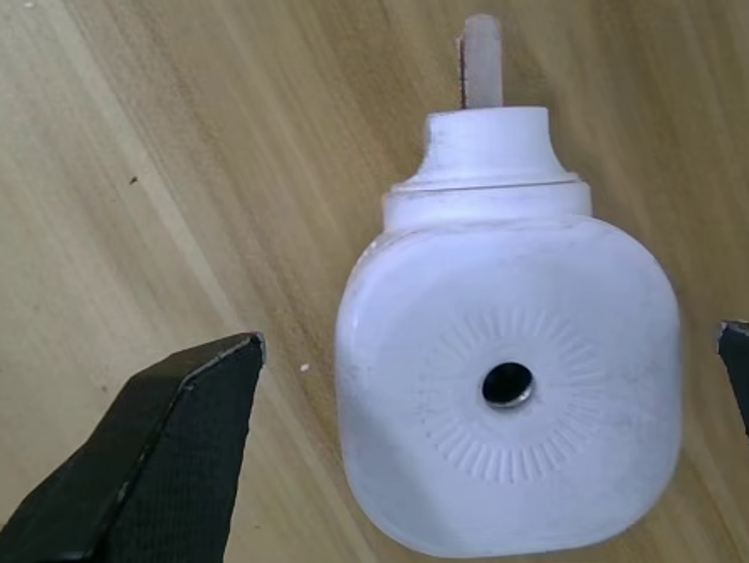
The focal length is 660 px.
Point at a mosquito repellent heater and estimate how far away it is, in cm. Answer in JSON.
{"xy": [504, 382], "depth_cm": 9.3}
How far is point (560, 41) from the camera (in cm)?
11.8
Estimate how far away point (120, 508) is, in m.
0.060
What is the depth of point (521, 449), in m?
0.092
